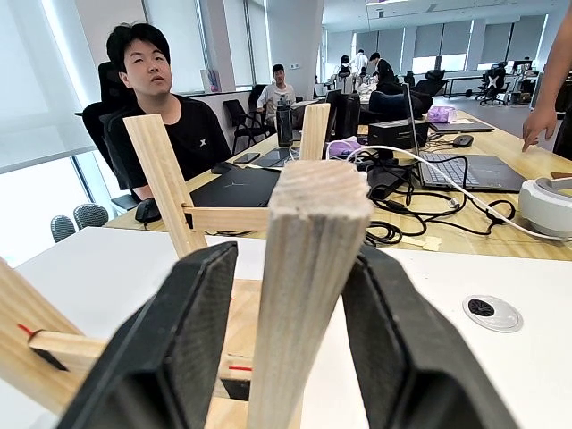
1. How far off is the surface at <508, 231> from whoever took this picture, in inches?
19.1 inches
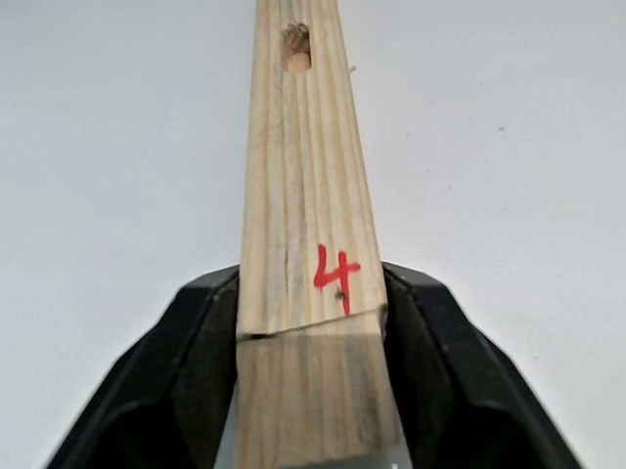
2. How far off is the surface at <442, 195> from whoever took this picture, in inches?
4.2 inches
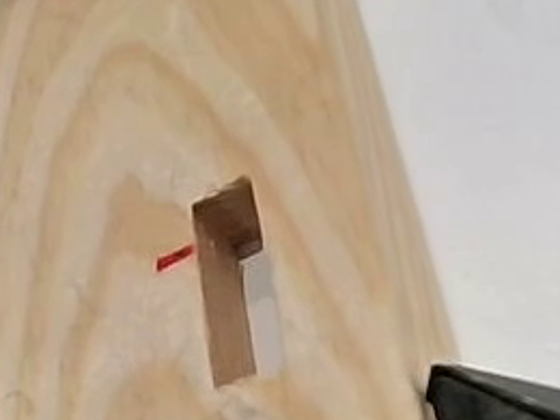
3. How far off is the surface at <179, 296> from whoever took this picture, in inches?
4.5 inches
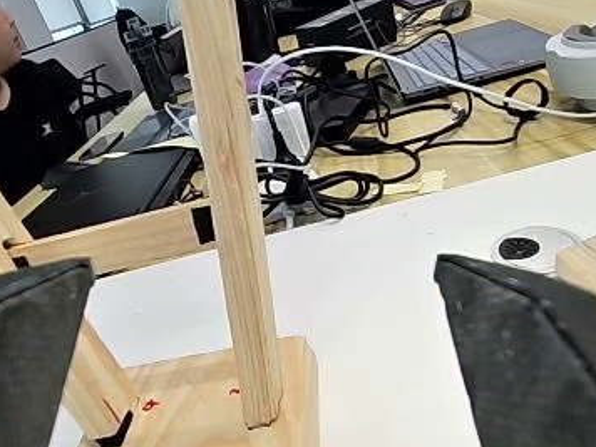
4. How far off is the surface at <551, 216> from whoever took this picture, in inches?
15.9 inches
